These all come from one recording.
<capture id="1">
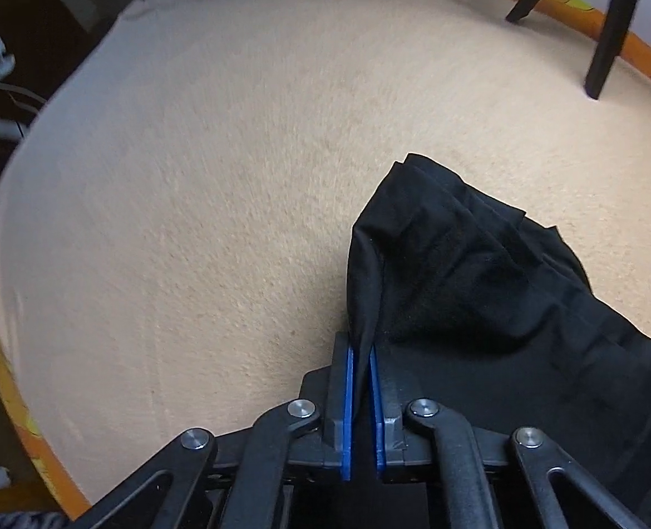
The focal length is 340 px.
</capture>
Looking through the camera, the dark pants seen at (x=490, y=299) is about 12.8 cm away.
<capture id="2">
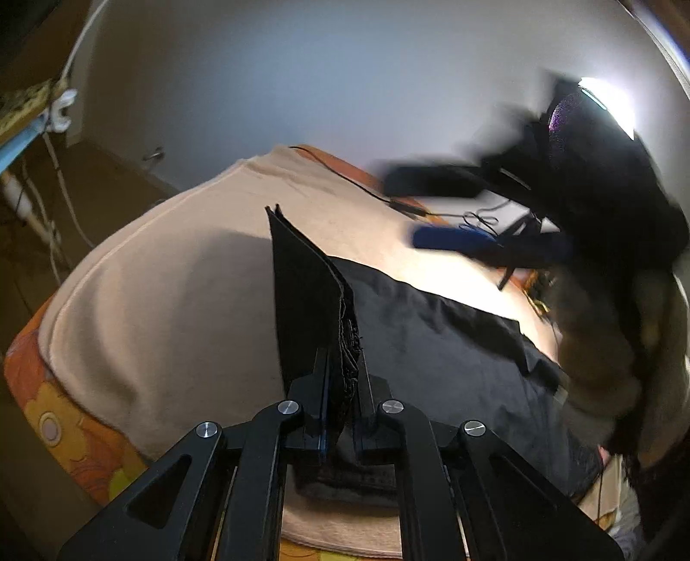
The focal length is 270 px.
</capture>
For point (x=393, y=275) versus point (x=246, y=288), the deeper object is point (x=393, y=275).
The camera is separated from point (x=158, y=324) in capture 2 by 15.1 cm.
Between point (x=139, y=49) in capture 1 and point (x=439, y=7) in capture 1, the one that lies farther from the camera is point (x=139, y=49) in capture 1.
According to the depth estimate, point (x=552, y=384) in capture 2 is 27.5 cm from the camera.
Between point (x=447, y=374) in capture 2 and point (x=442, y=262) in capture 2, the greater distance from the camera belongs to point (x=442, y=262) in capture 2.
